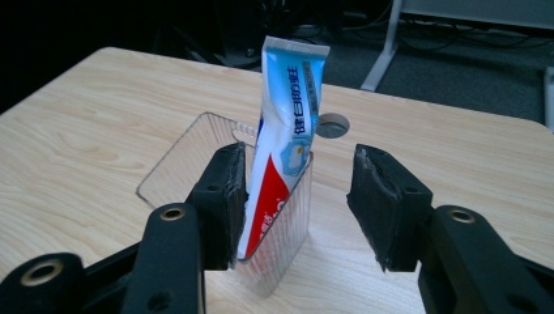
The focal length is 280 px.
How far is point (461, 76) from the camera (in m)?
1.368
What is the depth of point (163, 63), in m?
0.543
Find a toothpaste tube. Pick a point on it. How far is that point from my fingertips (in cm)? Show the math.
Where the fingertips would meet: pixel (298, 178), depth ≈ 11.2 cm
Toothpaste tube: pixel (293, 60), depth ≈ 17.7 cm
Forward = object depth − fingertip depth = 17.7 − 11.2 = 6.5 cm
Right of the fingertips ≈ 0.2 cm
Down from the fingertips ≈ -6.9 cm
Total distance = √(forward² + right² + down²) = √(6.5² + 0.2² + (-6.9)²) = 9.5 cm
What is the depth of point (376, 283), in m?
0.249
